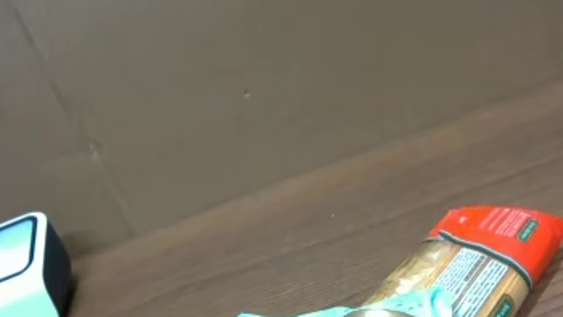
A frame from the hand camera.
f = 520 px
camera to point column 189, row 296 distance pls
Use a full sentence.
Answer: The picture puts point column 189, row 296 at a depth of 0.48 m.
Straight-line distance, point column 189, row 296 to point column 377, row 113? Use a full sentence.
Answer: The estimated distance from point column 377, row 113 to point column 189, row 296 is 0.31 m.
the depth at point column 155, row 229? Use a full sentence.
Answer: The distance between the lens and point column 155, row 229 is 0.65 m.
